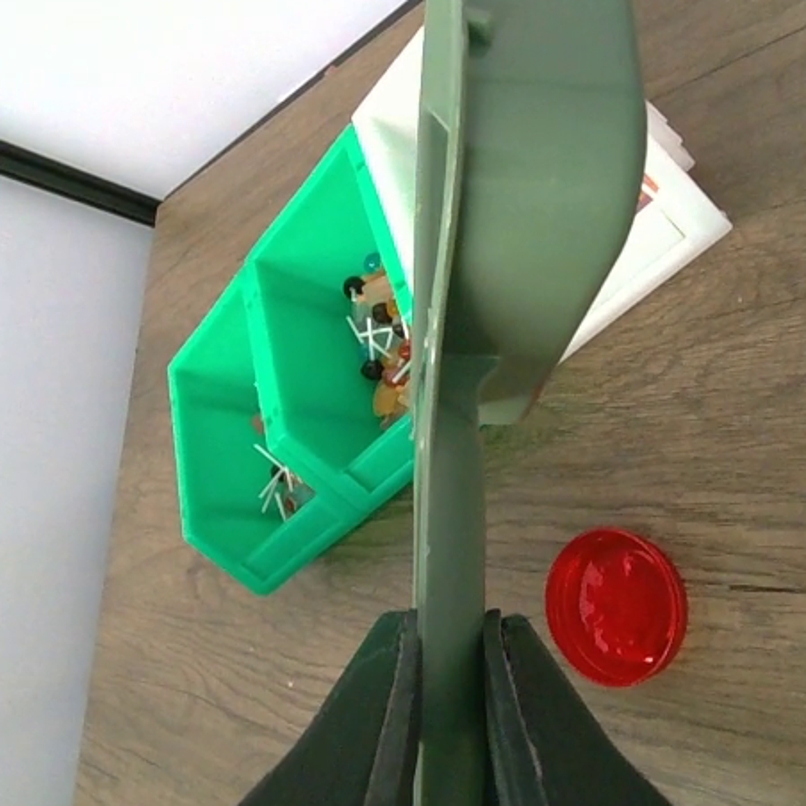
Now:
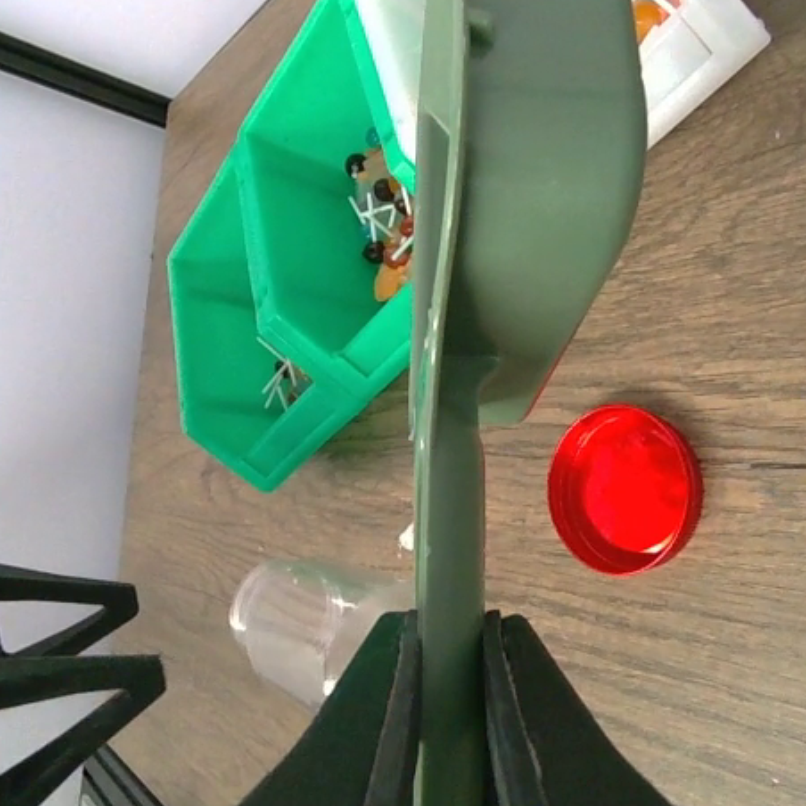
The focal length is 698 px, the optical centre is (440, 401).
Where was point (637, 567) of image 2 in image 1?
[630, 678]
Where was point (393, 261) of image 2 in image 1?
[392, 382]
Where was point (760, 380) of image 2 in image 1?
[734, 511]
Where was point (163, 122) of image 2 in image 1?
[151, 221]
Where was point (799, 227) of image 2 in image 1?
[762, 379]
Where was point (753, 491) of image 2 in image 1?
[732, 610]
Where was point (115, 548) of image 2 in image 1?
[88, 643]
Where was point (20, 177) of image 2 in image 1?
[9, 274]
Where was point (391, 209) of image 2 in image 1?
[388, 332]
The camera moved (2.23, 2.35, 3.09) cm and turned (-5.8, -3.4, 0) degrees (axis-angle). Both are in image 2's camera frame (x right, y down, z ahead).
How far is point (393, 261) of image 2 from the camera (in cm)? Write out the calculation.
In image 1: (392, 382)
Lens distortion: small
With the camera's turn undone = (392, 382) rotated by (5.8, 3.4, 0) degrees = (433, 311)
Shift in y = 311 − 261 = 50 px
Pixels from centre = 311 − 401 = -90 px
Depth = (focal length × move down − pixels from centre × move ahead) ÷ shift = (698 × 2.35 − (-90) × 3.09) ÷ 50 = (1640.3 − (-278.1)) ÷ 50 = 1918.4 ÷ 50 = 38.4 cm
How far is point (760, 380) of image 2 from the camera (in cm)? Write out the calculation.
In image 1: (734, 511)
Lens distortion: small
With the camera's turn undone = (734, 511) rotated by (5.8, 3.4, 0) degrees = (781, 441)
Shift in y = 441 − 380 = 61 px
Pixels from centre = 441 − 401 = 40 px
Depth = (focal length × move down − pixels from centre × move ahead) ÷ shift = (698 × 2.35 − 40 × 3.09) ÷ 61 = (1640.3 − 123.6) ÷ 61 = 1516.7 ÷ 61 = 24.9 cm
